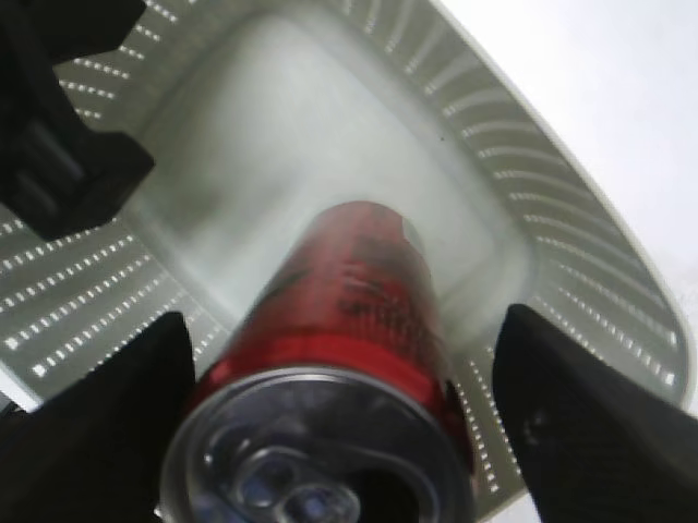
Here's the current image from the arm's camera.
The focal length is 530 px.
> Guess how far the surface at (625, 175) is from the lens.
about 0.275 meters
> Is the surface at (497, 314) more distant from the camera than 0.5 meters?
nope
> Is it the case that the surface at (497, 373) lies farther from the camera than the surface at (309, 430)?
yep
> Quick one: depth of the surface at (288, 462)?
about 0.085 meters
